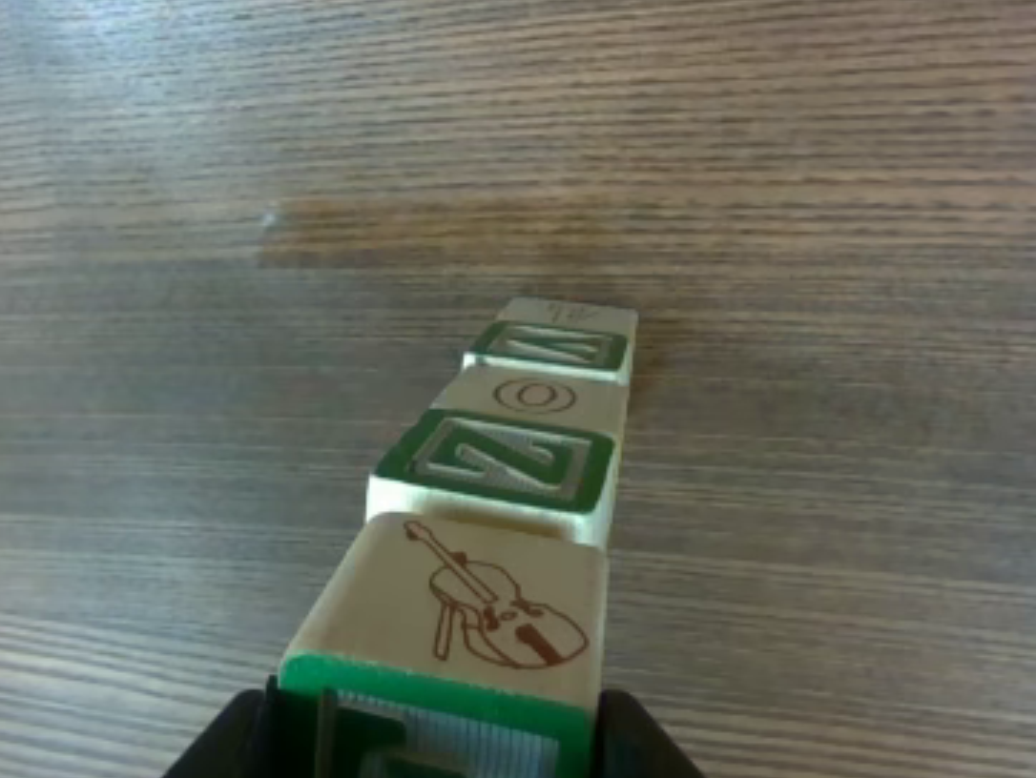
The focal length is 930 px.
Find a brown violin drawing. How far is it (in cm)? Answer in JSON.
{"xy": [519, 636], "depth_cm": 9.2}
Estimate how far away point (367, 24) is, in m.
0.225
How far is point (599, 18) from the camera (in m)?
0.210
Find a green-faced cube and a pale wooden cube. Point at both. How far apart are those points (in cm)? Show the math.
Green-faced cube: pixel (450, 642), depth: about 9.0 cm
Pale wooden cube: pixel (565, 338), depth: about 19.1 cm
Offset in the image plane: about 4.3 cm
Depth offset = 19.1 - 9.0 = 10.1 cm
Total distance = sqrt(offset in the image plane^2 + depth offset^2) = sqrt(4.3^2 + 10.1^2) = 11.0 cm
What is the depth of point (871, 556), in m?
0.229
